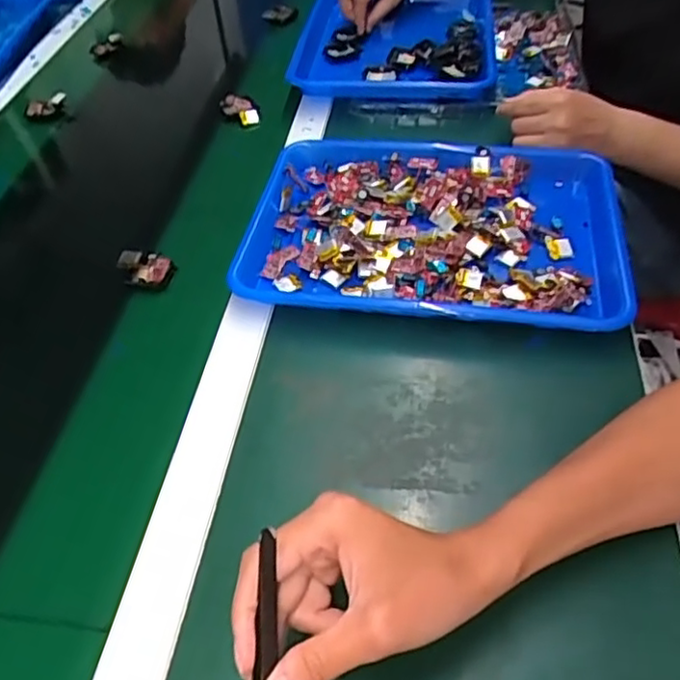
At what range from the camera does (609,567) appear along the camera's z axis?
1.289ft

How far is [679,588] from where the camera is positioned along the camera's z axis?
387mm

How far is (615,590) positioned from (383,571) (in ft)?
0.533

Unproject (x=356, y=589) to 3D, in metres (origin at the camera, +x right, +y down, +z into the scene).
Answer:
(0.008, 0.121, 0.318)

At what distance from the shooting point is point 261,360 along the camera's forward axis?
52.1 cm

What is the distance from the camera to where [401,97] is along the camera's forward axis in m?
0.773

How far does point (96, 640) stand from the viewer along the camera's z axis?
395 mm

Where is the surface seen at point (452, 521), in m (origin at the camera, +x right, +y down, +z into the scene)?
(0.073, 0.118, 0.428)

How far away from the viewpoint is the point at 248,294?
54.5 cm

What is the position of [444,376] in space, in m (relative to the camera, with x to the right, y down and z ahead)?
(0.081, 0.028, 0.510)

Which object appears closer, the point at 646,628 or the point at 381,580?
the point at 381,580

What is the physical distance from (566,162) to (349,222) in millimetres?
233

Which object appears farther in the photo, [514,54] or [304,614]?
[514,54]

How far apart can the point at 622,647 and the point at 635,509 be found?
78 mm

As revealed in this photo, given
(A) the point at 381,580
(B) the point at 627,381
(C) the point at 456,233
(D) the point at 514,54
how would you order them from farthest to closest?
(D) the point at 514,54
(C) the point at 456,233
(B) the point at 627,381
(A) the point at 381,580

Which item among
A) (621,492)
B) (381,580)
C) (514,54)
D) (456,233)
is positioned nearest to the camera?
(381,580)

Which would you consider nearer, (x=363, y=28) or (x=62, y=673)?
(x=62, y=673)

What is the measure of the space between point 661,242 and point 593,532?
2.116 ft

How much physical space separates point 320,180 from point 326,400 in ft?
0.912

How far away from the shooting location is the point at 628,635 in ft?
1.231

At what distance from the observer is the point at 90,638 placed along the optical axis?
1.296ft

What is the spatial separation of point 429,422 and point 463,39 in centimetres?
58.3

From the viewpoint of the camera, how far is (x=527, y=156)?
65.7 centimetres
